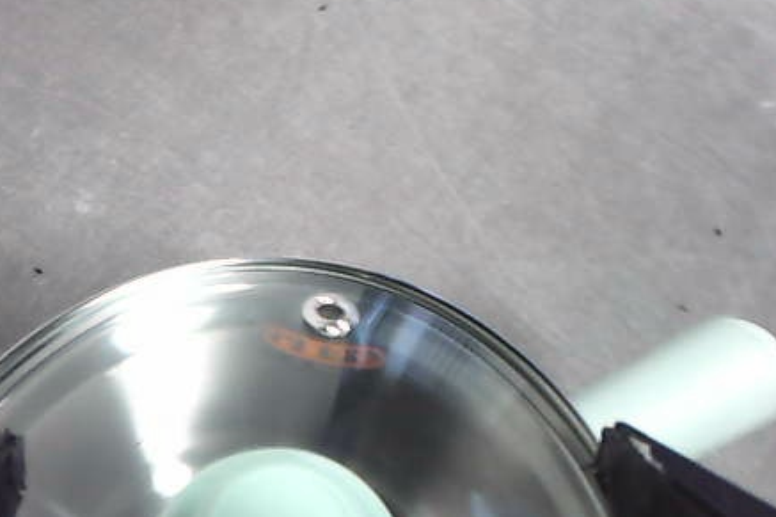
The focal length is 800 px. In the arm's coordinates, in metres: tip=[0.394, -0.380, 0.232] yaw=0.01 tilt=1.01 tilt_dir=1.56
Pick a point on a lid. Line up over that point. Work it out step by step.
Lid: at (419, 484)
Going straight down, the gripper lands at: (318, 483)
Error right in the image ≈ 0.026 m
Error up in the image ≈ 0.025 m
Image right, in the arm's axes = (cos(yaw), sin(yaw)) = (cos(0.01), sin(0.01)) = (1.000, 0.010)
Image up, in the arm's axes = (-sin(yaw), cos(yaw)) = (-0.010, 1.000)
Move = error right × image right + error up × image up = 0.026 × (1.000, 0.010) + 0.025 × (-0.010, 1.000) = (0.026, 0.025) m
Target = tip + move = (0.394, -0.380) + (0.026, 0.025) = (0.420, -0.355) m
Length of the move = √(0.026² + 0.025²) = 0.036 m
Lined up already (within 0.02 m)? 0.036 ≥ 0.02, so no
